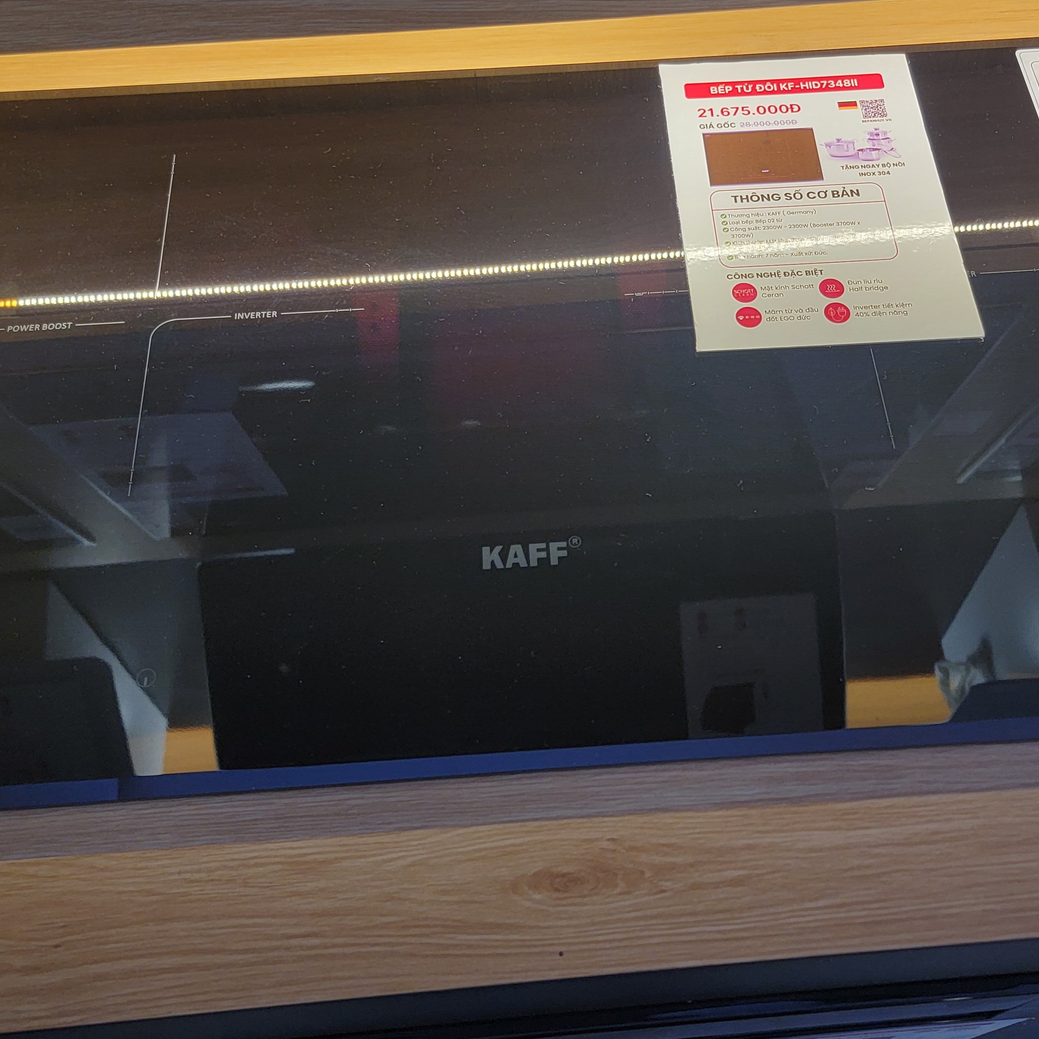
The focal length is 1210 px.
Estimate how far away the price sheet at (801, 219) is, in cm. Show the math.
Edges: (659, 67), (984, 333)
True span ≈ 23.5 cm
Span in the image = sqrt((984 - 659)^2 + (333 - 67)^2) = 420 px
Distance = focal length * true span / span in the image = 1210 * 23.5 / 420 = 67.7 cm
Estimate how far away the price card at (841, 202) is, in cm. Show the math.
Edges: (660, 66), (982, 335)
True span ≈ 23.4 cm
Span in the image = sqrt((982 - 660)^2 + (335 - 66)^2) = 420 px
Distance = focal length * true span / span in the image = 1210 * 23.4 / 420 = 67.4 cm
